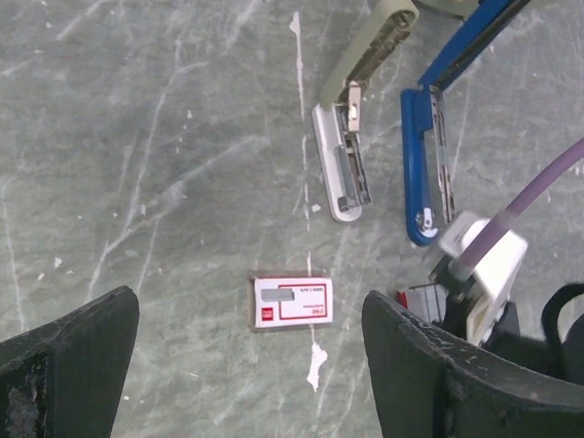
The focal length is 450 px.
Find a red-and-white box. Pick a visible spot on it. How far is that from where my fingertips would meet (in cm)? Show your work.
Where the fingertips would meet: pixel (247, 294), depth ≈ 14.9 cm
Red-and-white box: pixel (293, 298), depth ≈ 34.6 cm
Ahead = object depth − fingertip depth = 34.6 − 14.9 = 19.7 cm
Right of the fingertips ≈ 2.7 cm
Down from the fingertips ≈ 2.6 cm
Total distance = √(ahead² + right² + down²) = √(19.7² + 2.7² + 2.6²) = 20.1 cm
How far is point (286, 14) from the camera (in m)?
0.387
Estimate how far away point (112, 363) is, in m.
0.124
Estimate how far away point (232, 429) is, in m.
0.331
